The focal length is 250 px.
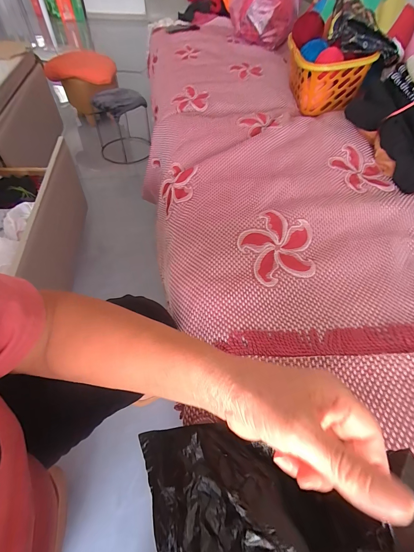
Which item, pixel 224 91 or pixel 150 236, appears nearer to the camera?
pixel 224 91

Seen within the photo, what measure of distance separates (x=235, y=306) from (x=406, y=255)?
292mm

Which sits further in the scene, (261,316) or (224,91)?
(224,91)

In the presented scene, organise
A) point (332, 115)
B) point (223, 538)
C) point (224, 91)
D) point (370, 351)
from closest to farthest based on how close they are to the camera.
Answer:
1. point (223, 538)
2. point (370, 351)
3. point (332, 115)
4. point (224, 91)

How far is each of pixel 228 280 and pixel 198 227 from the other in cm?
13.7

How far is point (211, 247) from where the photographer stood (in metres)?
0.449

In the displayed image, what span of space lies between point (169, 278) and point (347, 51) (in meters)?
0.826

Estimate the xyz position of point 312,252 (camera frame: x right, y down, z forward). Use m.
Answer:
(0.174, -0.038, 0.417)

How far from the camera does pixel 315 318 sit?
0.353 metres

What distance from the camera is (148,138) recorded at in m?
1.552

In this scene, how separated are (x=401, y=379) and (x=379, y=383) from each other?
0.025 metres

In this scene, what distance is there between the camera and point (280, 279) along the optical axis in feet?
1.281

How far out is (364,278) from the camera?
386 mm

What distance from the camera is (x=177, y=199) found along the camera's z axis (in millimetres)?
550

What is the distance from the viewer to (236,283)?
1.310ft

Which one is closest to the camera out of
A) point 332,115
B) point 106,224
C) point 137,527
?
point 137,527

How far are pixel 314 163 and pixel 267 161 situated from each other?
0.102 m

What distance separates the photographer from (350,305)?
36.0cm

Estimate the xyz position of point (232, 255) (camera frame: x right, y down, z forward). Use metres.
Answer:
(0.043, -0.035, 0.430)

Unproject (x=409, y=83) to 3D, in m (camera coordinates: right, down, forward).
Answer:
(0.459, -0.437, 0.576)

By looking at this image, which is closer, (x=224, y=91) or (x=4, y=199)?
(x=4, y=199)

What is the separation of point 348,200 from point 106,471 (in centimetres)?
79.7

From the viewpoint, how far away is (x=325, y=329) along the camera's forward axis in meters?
0.340
